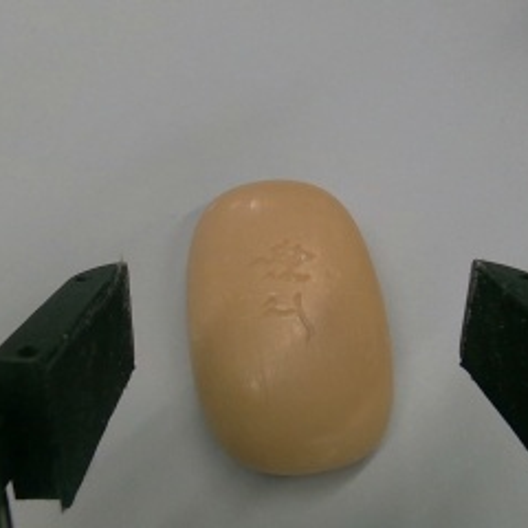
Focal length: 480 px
Q: Would you mind estimating how wide the peach-coloured soap bar at x=284, y=304 is? Use millimetres. Just the number.
A: 56
Q: At what distance from the camera does the peach-coloured soap bar at x=284, y=304 appear? Use millimetres. Just the number.
A: 132
Q: I'm curious how long the peach-coloured soap bar at x=284, y=304 is. Use millimetres. Just the number.
A: 89
